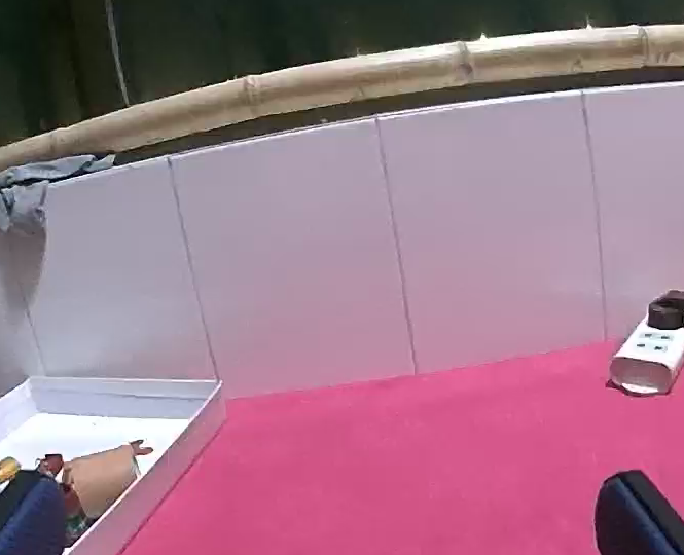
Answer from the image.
**Question:** i need the depth for the spot at pixel x=146, y=377
(Unit: cm) Roughly is fine.
**Answer:** 63

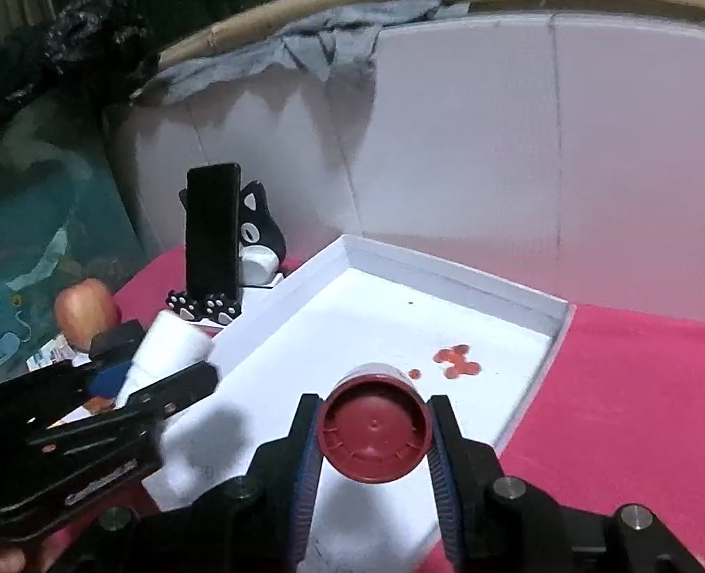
**Question:** i need the depth for the spot at pixel x=392, y=346
(Unit: cm) Roughly is fine.
**Answer:** 37

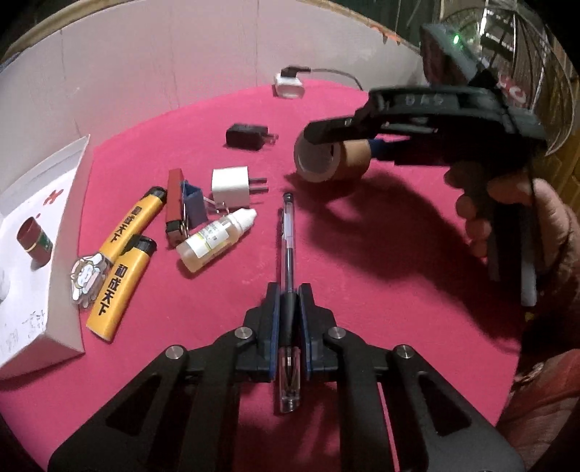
**Question:** i need the depth for the spot at pixel x=369, y=61
(Unit: cm) Roughly is fine.
**Answer:** 65

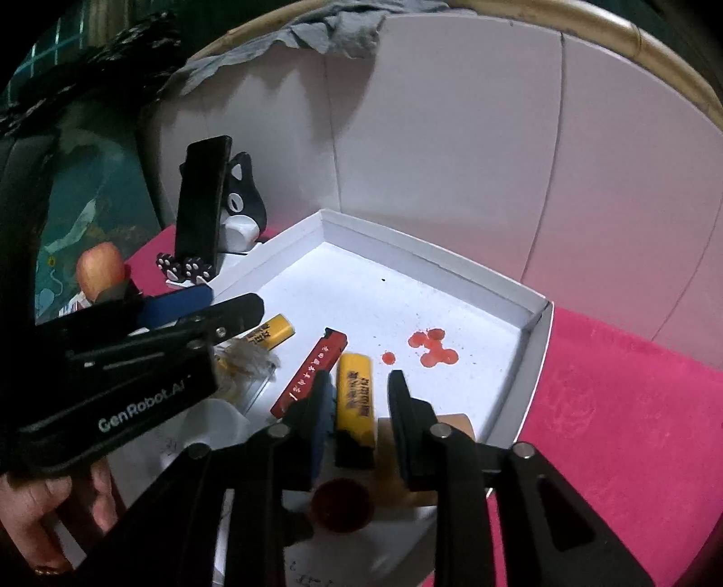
**Question:** i need the depth for the spot at pixel x=537, y=170
(Unit: cm) Roughly is fine.
**Answer:** 17

